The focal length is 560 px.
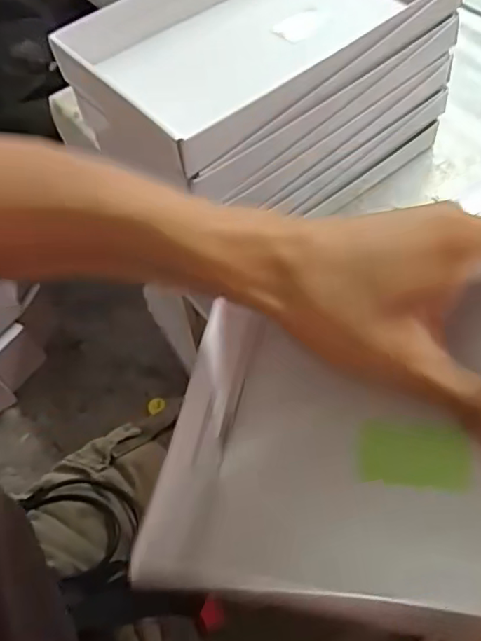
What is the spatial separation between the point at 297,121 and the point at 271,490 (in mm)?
271

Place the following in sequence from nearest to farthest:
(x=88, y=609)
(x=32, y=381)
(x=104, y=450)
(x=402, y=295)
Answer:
(x=402, y=295) → (x=88, y=609) → (x=104, y=450) → (x=32, y=381)

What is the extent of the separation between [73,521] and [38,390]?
2.575 feet

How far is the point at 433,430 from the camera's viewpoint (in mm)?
210

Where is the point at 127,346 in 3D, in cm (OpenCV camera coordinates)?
(-23.6, 5.3, 129.8)

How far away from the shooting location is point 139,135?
379 millimetres

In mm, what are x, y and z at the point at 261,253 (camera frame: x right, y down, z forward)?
(10, -27, 224)

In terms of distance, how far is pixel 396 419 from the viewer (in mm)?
223

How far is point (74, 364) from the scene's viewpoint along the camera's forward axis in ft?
4.255

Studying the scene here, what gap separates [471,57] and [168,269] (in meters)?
0.593

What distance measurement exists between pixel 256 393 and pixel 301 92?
220mm

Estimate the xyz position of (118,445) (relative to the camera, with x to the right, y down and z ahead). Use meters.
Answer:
(-0.111, 0.119, 0.574)

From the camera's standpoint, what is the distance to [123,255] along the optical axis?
0.256 metres

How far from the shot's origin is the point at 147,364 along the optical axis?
127.3 cm

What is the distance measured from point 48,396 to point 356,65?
1033 millimetres

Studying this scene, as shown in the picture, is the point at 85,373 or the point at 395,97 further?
the point at 85,373

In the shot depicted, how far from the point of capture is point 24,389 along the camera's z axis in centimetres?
126.1

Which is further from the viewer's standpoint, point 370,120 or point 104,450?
point 104,450

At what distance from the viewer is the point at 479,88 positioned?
624 millimetres

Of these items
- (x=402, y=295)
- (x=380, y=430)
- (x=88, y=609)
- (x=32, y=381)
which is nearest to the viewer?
(x=402, y=295)

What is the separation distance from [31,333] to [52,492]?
2.513 ft

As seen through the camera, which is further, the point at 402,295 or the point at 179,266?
the point at 179,266

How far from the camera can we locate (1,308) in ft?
3.735
